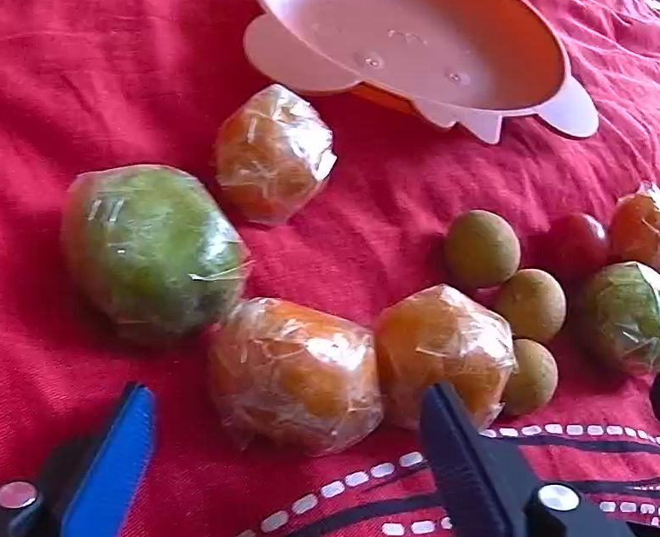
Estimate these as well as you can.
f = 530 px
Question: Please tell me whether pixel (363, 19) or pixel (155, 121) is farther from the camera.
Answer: pixel (363, 19)

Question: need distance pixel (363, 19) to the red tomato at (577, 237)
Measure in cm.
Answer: ~14.4 centimeters

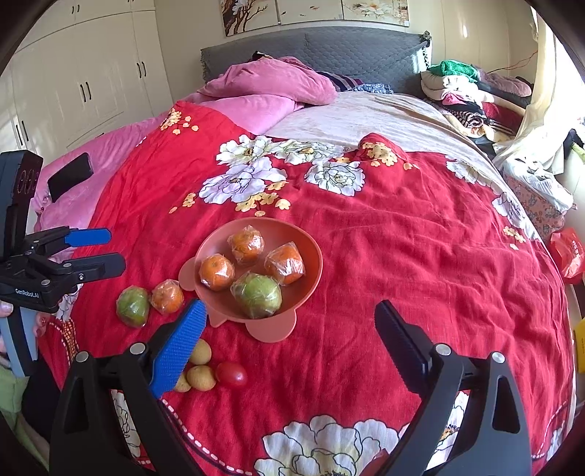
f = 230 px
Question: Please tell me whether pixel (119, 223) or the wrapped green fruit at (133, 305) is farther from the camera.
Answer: pixel (119, 223)

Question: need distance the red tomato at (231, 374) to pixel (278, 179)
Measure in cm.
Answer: ~33.1 centimeters

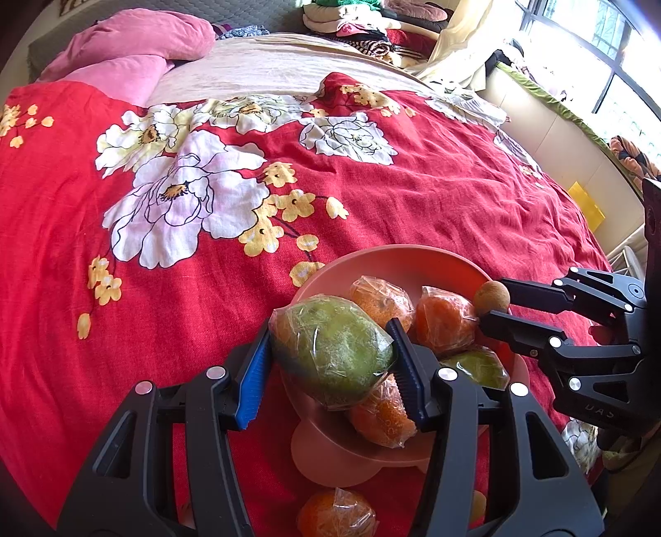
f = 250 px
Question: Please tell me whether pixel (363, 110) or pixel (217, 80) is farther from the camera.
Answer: pixel (217, 80)

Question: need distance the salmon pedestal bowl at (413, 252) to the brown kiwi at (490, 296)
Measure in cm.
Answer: ~5.9 centimeters

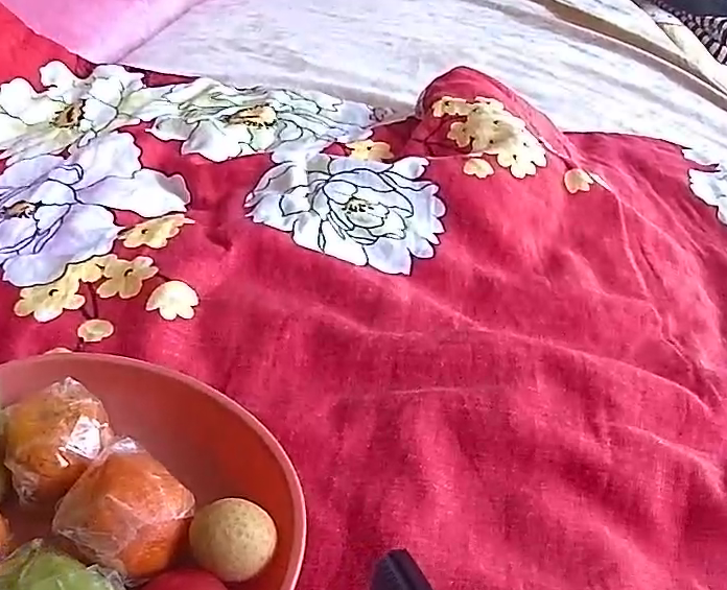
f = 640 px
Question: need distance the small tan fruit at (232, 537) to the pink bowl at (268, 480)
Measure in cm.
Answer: ~2.7 centimeters

